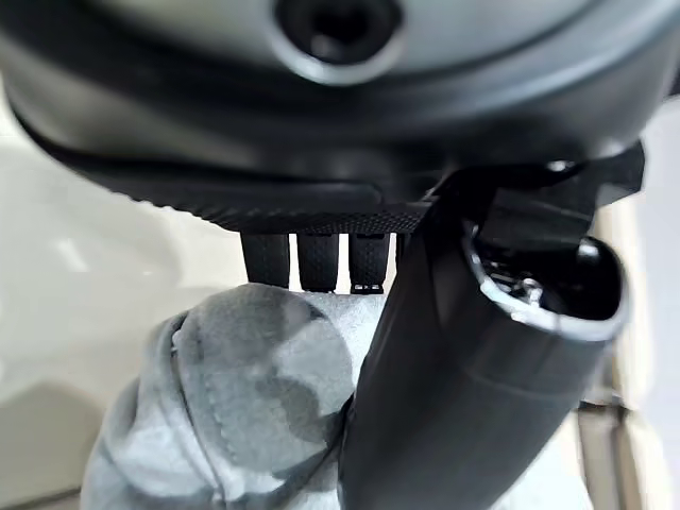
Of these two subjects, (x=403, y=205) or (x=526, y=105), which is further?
(x=403, y=205)

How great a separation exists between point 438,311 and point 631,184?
43mm

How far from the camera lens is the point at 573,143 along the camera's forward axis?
5.4cm

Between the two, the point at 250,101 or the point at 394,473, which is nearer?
the point at 250,101

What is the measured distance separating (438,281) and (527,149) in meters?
0.027

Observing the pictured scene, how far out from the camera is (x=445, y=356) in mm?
60

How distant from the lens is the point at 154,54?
0.045 m

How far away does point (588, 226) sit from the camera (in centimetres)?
6.1

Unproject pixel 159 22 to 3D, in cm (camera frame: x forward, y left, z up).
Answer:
(4.2, 2.6, 3.2)

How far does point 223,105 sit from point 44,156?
218 mm

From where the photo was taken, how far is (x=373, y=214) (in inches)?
2.97

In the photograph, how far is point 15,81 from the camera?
48 millimetres

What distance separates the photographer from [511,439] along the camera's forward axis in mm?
62

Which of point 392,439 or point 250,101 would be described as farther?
point 392,439

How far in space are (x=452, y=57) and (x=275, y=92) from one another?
0.085 ft

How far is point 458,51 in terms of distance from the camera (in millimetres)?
45

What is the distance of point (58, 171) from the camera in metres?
0.194

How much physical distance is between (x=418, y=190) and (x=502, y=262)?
0.84 inches

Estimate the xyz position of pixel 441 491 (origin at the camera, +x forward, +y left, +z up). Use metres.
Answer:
(0.072, -0.019, -0.050)

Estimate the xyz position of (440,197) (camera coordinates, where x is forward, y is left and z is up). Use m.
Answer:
(0.066, -0.018, 0.014)

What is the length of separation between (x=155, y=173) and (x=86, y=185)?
0.201 m
